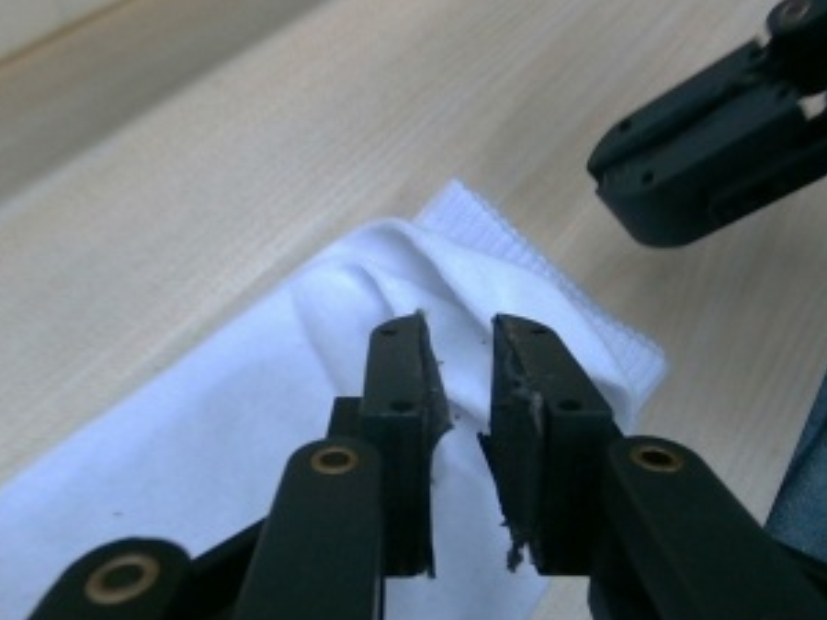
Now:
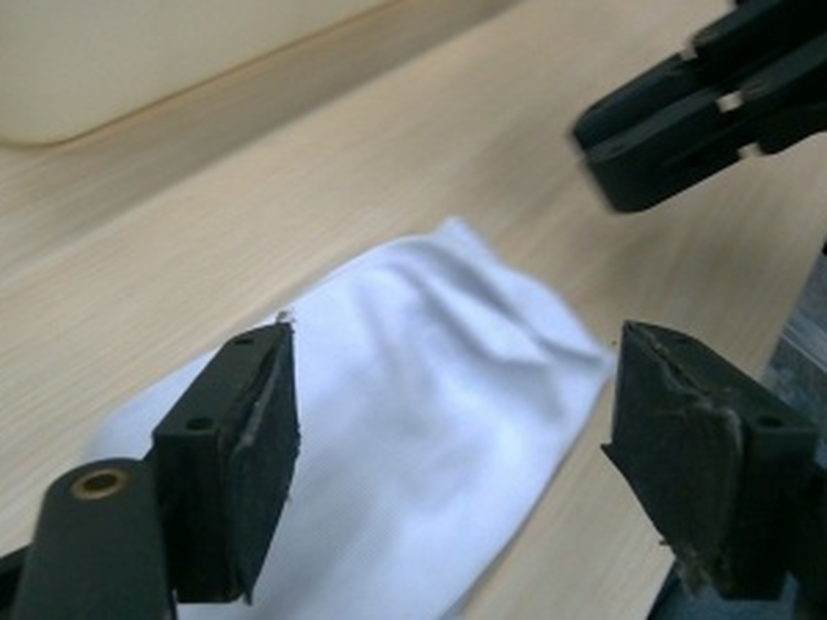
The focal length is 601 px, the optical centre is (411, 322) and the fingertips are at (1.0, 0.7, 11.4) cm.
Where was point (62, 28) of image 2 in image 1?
out of view
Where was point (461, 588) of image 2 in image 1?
out of view
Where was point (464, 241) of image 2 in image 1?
[466, 213]
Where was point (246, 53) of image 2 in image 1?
out of view
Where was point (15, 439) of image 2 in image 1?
out of view
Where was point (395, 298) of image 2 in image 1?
[352, 313]
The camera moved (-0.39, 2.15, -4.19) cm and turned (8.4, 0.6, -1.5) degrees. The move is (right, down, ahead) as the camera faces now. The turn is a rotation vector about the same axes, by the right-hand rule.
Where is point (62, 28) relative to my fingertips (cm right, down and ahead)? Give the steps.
In image 1: out of view, so can't triangulate
Estimated depth ≈ 15.0 cm
Right of the camera = (x − centre x) × depth / focal length = (62 − 411) × 15.0 / 601 = -8.7 cm
Down from the camera = (y − centre y) × depth / focal length = (28 − 322) × 15.0 / 601 = -7.3 cm
From the fingertips = (right, down, depth) − fingertips = (-8.7, -7.3, 15.0) − (1.0, 0.7, 11.4) = (-9.7, -8.0, 3.6) cm
Between the fingers? no
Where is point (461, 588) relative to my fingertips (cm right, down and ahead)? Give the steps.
In image 1: out of view, so can't triangulate
Estimated depth ≈ 14.0 cm
Right of the camera = (x − centre x) × depth / focal length = (461 − 411) × 14.0 / 601 = 1.2 cm
Down from the camera = (y − centre y) × depth / focal length = (588 − 322) × 14.0 / 601 = 6.2 cm
From the fingertips = (right, down, depth) − fingertips = (1.2, 6.2, 14.0) − (1.0, 0.7, 11.4) = (0.2, 5.5, 2.6) cm
Between the fingers? no
